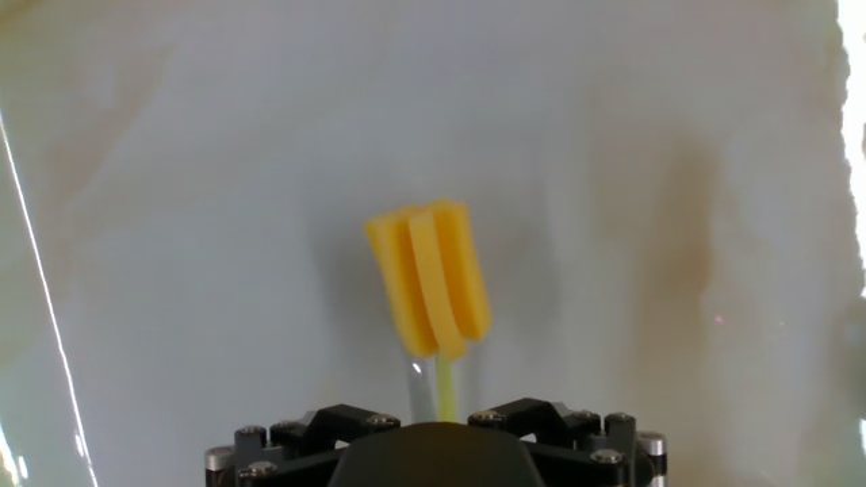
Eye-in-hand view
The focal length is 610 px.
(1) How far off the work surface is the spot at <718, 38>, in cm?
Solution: Roughly 0.0 cm.
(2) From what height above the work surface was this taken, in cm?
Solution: Roughly 32.8 cm.
